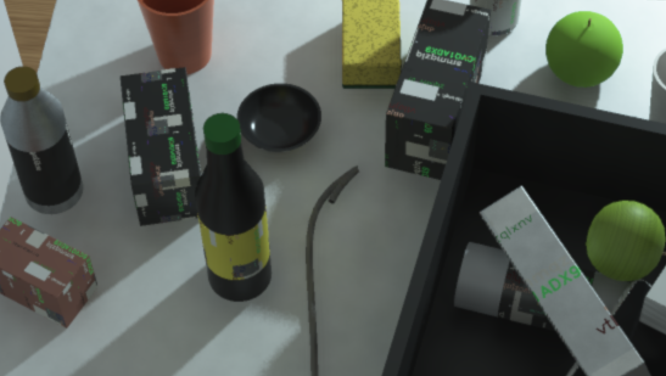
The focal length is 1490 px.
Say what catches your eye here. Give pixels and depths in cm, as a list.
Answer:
- box [566, 297]: 125.3 cm

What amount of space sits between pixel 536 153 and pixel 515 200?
0.360 feet

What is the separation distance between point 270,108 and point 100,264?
23.8 centimetres

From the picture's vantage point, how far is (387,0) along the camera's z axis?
1535 millimetres

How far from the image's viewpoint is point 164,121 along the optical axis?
1414 millimetres

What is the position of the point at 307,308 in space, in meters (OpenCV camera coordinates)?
(-0.024, 0.111, 1.377)

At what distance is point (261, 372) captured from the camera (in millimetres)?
1341

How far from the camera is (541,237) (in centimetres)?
128.9

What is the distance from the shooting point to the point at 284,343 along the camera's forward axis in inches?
53.42

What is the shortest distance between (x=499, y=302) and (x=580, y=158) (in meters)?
0.170

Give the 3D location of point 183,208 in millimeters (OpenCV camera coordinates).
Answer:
(-142, 20, 1417)

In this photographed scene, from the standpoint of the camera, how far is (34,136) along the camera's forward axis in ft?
4.390

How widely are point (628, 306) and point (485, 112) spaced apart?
0.228 m

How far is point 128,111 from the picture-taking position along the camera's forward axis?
1421 millimetres

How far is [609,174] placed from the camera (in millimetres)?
1406
